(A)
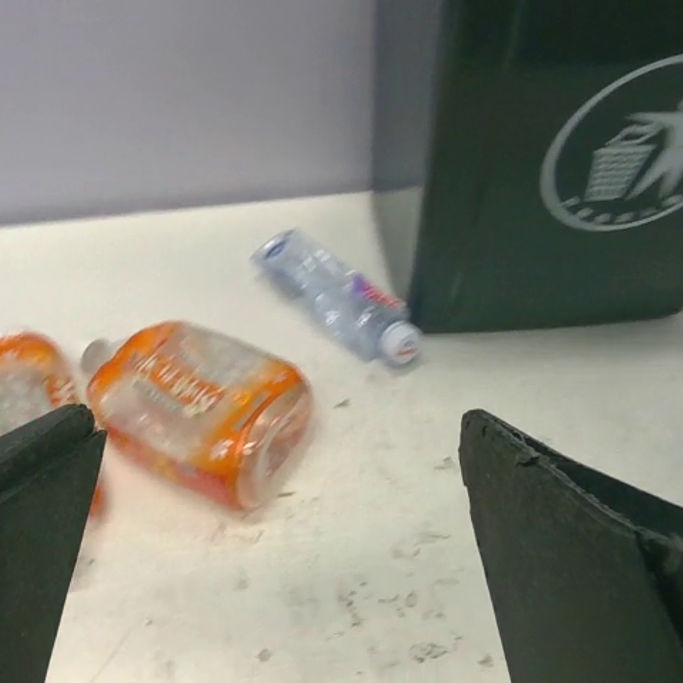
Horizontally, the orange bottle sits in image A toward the left.
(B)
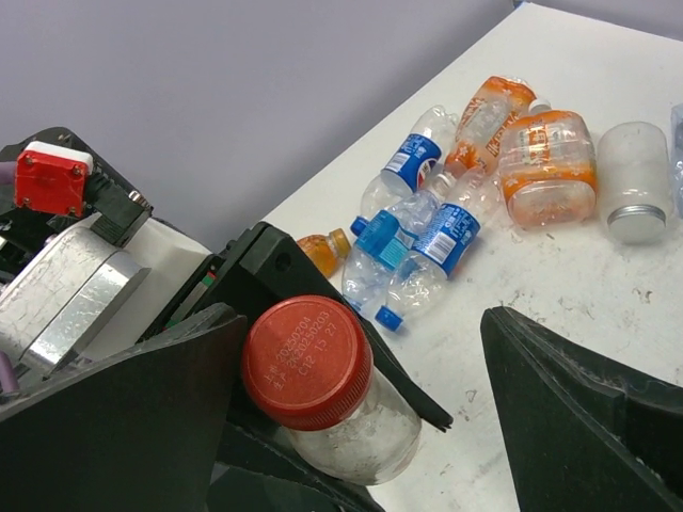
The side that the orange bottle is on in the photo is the right.
